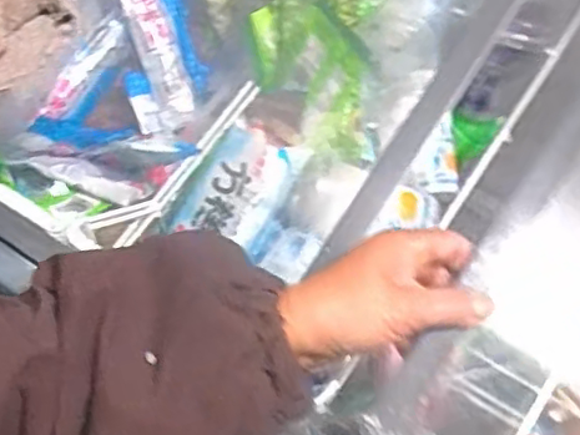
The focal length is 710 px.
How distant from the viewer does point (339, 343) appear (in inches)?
15.47

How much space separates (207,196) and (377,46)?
21.7 cm

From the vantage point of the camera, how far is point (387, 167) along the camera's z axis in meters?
0.468

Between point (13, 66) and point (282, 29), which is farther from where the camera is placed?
point (282, 29)

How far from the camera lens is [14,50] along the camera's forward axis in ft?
1.660

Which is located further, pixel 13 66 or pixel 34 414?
pixel 13 66

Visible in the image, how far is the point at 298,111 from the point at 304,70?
36mm

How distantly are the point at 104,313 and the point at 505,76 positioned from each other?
19.20 inches

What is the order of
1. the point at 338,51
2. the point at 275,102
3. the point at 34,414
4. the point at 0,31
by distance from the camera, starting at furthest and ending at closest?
the point at 275,102 > the point at 338,51 > the point at 0,31 > the point at 34,414

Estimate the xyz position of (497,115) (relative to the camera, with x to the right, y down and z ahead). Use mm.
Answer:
(194, -96, 743)

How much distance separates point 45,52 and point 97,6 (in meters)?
0.311

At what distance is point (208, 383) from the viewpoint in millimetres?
359

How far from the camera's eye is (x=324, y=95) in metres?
0.627

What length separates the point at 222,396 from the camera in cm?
36.3

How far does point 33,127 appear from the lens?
689 millimetres

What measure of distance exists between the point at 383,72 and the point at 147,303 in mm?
411

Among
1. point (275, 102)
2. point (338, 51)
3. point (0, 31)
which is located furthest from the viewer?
point (275, 102)

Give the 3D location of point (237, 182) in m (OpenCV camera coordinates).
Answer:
(-0.047, -0.030, 0.624)

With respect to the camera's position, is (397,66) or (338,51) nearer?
(338,51)

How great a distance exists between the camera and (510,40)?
26.31 inches

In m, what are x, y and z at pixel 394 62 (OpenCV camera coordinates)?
(0.092, -0.142, 0.701)

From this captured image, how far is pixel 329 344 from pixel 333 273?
43 millimetres

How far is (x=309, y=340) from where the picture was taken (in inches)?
15.39
